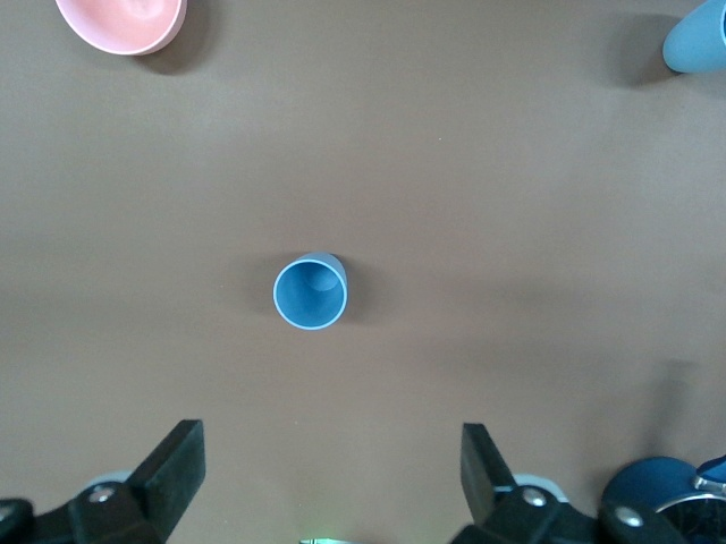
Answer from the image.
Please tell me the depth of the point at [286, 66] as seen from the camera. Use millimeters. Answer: 514 mm.
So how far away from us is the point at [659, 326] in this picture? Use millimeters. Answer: 581 mm.
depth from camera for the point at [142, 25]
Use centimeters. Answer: 49.5 cm.
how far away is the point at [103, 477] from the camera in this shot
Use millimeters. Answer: 660 mm.
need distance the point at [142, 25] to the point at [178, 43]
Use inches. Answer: 1.6 in.
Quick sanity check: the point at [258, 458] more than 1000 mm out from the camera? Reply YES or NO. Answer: NO.
